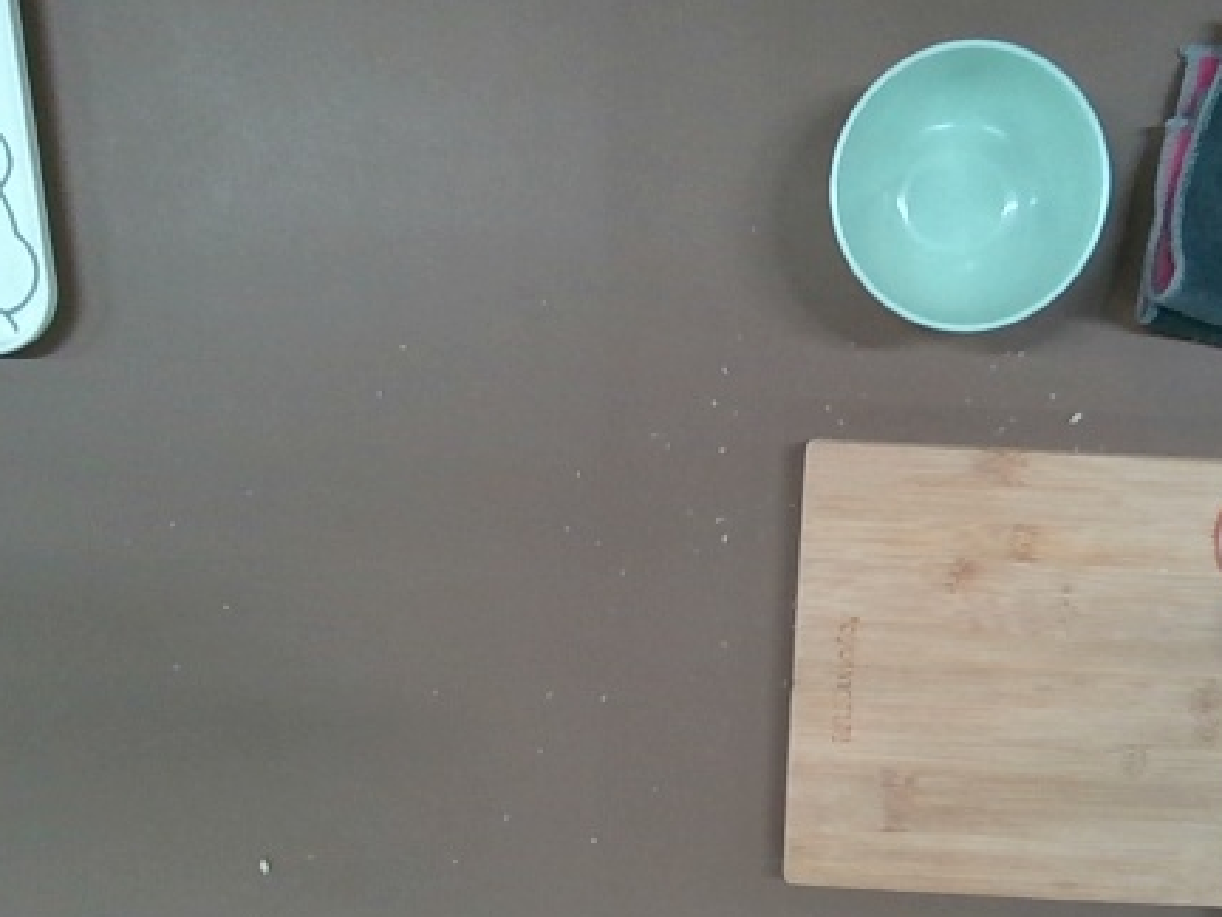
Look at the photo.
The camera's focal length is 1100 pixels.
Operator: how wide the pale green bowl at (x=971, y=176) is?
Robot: I'd put it at 12 centimetres.
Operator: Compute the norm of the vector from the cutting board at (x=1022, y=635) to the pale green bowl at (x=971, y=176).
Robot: About 22 centimetres, straight-line.
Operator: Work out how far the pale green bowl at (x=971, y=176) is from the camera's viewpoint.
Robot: Its depth is about 50 centimetres.
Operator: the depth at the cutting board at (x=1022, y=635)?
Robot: I'd say 55 centimetres.
